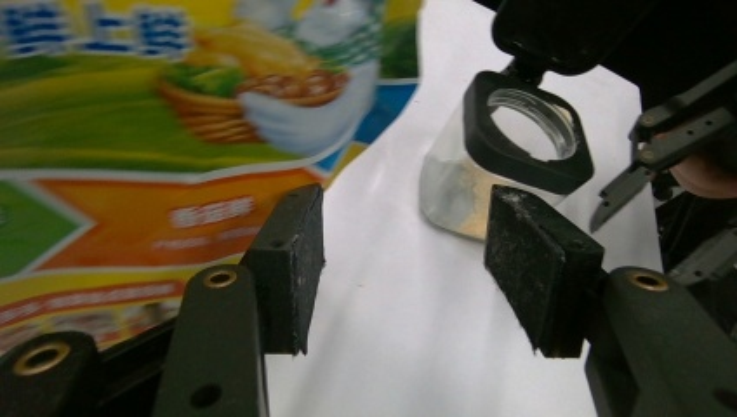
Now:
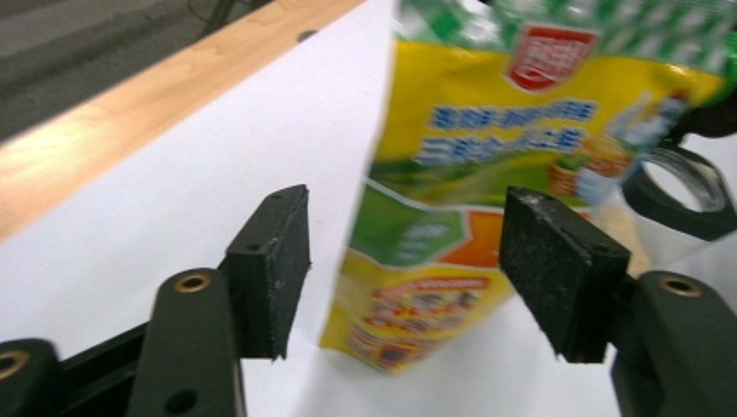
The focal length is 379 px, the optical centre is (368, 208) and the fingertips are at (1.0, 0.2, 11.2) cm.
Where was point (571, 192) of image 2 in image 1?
[253, 137]
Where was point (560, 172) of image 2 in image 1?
[197, 102]
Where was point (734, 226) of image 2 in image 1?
[587, 176]
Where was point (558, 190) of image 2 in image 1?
[221, 135]
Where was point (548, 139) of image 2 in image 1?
[111, 35]
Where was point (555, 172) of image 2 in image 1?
[184, 103]
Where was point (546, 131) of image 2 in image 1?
[94, 17]
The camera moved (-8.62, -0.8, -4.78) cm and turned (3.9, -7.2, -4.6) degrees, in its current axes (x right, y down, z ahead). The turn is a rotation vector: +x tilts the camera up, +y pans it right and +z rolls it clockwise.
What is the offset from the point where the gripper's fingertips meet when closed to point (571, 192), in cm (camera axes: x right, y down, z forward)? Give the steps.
Match in image 1: (253, 137)
Lens distortion: small
With the camera's turn undone = (253, 137) rotated by (-3.9, 7.2, 4.6) degrees = (309, 158)
Disparity in x = 309 − 571 = -262 px
Pixels from centre = 309 − 368 = -59 px
Depth = (focal length × move right − pixels from centre × move ahead) ÷ disparity = (379 × (-8.62) − (-59) × (-4.78)) ÷ (-262) = (-3266.98 − 282.02) ÷ (-262) = -3549 ÷ (-262) = 13.5 cm
Right of the camera = (x − centre x) × depth ÷ focal length = (571 − 368) × 13.5 ÷ 379 = 7.2 cm
Down from the camera = (y − centre y) × depth ÷ focal length = (192 − 208) × 13.5 ÷ 379 = -0.6 cm
Offset = (right, down, depth) − fingertips = (7.2, -0.6, 13.5) − (1.0, 0.2, 11.2) = (6.2, -0.8, 2.3) cm
Between the fingers? no
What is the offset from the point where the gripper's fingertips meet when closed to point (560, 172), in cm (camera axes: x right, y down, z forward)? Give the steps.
Match in image 1: (197, 102)
Lens distortion: small
With the camera's turn undone = (197, 102) rotated by (-3.9, 7.2, 4.6) degrees = (261, 123)
Disparity in x = 261 − 560 = -299 px
Pixels from centre = 261 − 368 = -107 px
Depth = (focal length × move right − pixels from centre × move ahead) ÷ disparity = (379 × (-8.62) − (-107) × (-4.78)) ÷ (-299) = (-3266.98 − 511.46) ÷ (-299) = -3778.44 ÷ (-299) = 12.6 cm
Right of the camera = (x − centre x) × depth ÷ focal length = (560 − 368) × 12.6 ÷ 379 = 6.4 cm
Down from the camera = (y − centre y) × depth ÷ focal length = (172 − 208) × 12.6 ÷ 379 = -1.2 cm
Offset = (right, down, depth) − fingertips = (6.4, -1.2, 12.6) − (1.0, 0.2, 11.2) = (5.4, -1.4, 1.4) cm
Between the fingers? no
